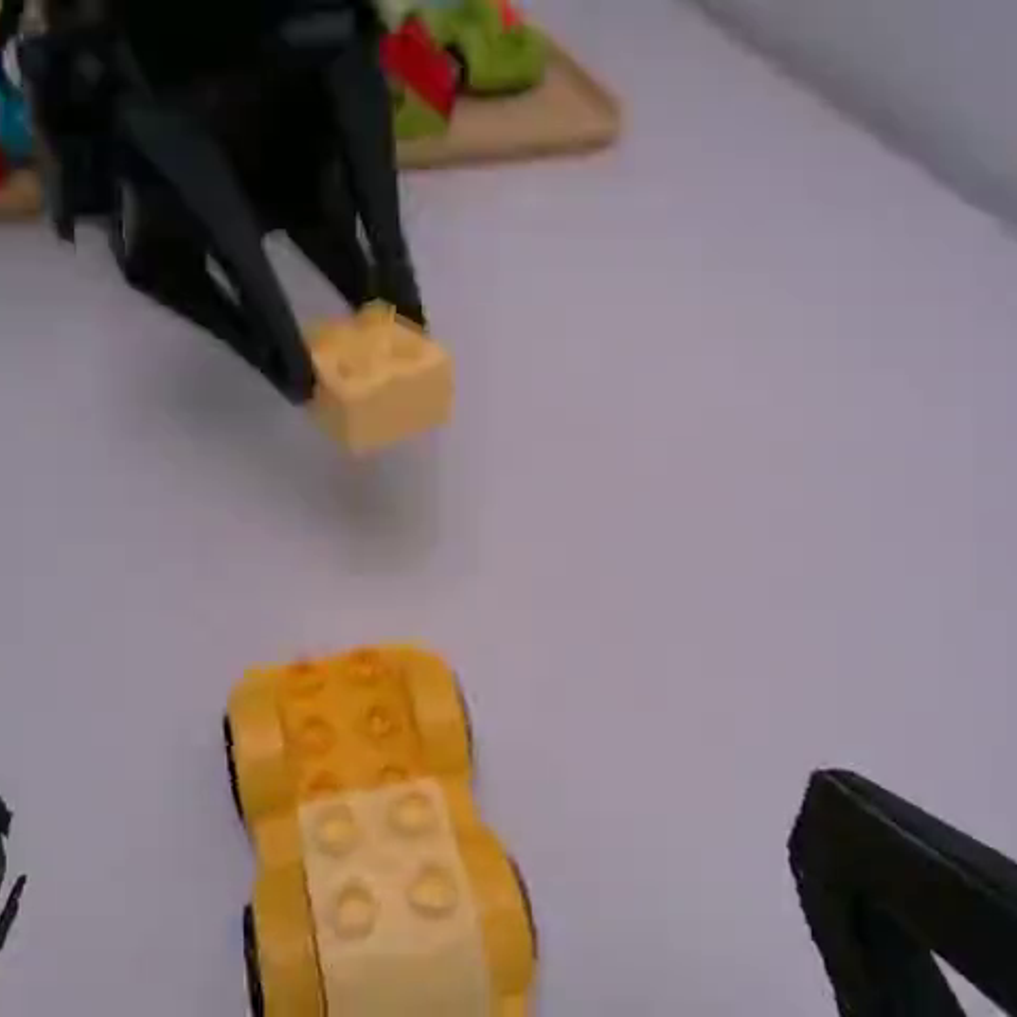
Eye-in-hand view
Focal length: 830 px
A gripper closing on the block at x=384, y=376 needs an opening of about 3.5 cm.
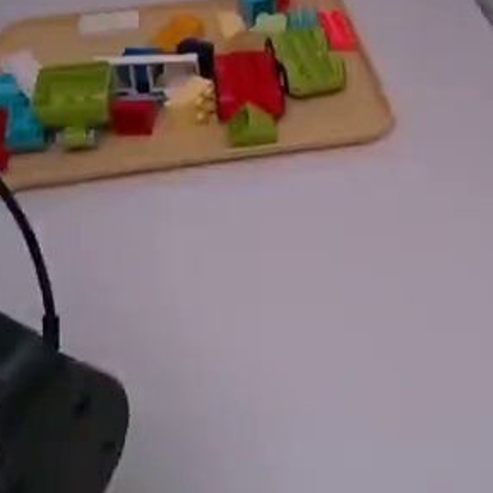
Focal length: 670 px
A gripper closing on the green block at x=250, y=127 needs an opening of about 4.4 cm.
